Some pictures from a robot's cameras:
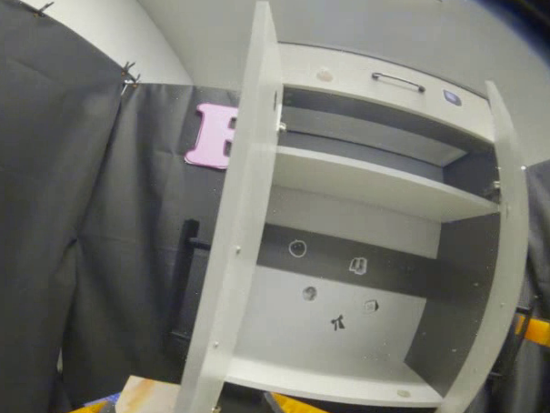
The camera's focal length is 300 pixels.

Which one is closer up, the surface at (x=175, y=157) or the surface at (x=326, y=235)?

the surface at (x=326, y=235)

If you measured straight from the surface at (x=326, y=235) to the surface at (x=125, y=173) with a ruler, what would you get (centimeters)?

around 77.3 cm

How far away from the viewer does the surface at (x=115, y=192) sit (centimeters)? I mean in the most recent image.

around 96.2 cm

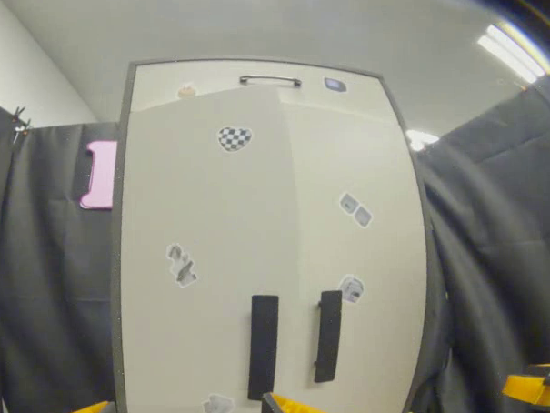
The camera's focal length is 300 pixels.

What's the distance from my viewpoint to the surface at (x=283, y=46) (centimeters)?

around 217.2 cm

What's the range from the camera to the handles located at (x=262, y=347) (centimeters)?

around 34.6 cm

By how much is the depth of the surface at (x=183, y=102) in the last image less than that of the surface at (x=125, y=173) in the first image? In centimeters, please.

52.3 cm

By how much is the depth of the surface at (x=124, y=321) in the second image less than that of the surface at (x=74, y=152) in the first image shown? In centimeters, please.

50.3 cm

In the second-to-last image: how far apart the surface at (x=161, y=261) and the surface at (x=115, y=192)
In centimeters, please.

around 35.1 cm

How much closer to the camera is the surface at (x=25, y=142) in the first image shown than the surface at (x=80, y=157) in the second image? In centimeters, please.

32.1 cm

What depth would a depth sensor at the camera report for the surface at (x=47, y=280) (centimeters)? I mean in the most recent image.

around 71.7 cm

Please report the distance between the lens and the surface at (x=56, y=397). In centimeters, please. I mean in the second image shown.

around 55.1 cm

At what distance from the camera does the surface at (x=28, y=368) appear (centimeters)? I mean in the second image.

around 54.3 cm

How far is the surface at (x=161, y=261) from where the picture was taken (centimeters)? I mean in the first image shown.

around 93.4 cm

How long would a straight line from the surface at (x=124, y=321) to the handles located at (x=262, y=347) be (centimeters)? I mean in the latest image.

around 21.3 cm

